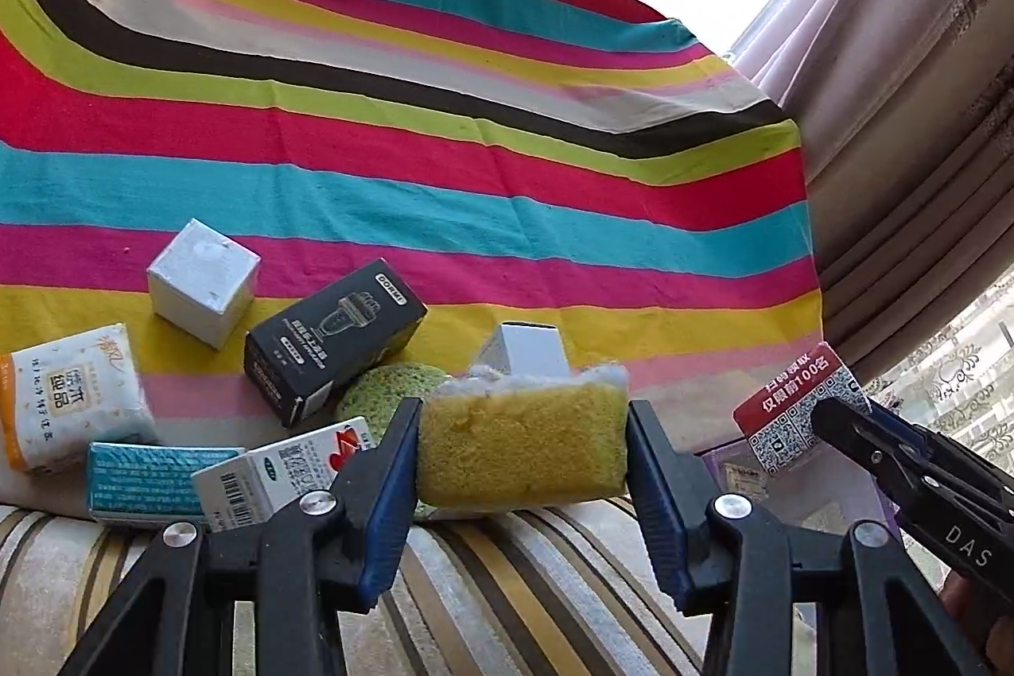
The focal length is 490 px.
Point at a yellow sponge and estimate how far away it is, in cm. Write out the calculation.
Pixel: (551, 444)
Edge pixels: (419, 451), (624, 435)
Span in pixels = √((624 − 419)² + (451 − 435)²) = 206 px
Real span ≈ 4.4 cm
Distance = focal length × real span / span in pixels = 490 × 4.4 / 206 = 10.5 cm
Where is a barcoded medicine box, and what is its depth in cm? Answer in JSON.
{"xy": [242, 491], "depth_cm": 12.4}
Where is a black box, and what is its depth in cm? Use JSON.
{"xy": [334, 333], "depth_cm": 20.4}
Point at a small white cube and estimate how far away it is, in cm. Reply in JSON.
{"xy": [202, 275], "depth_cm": 19.0}
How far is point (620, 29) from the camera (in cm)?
66.6
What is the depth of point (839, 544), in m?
0.063
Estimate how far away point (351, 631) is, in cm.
12.2
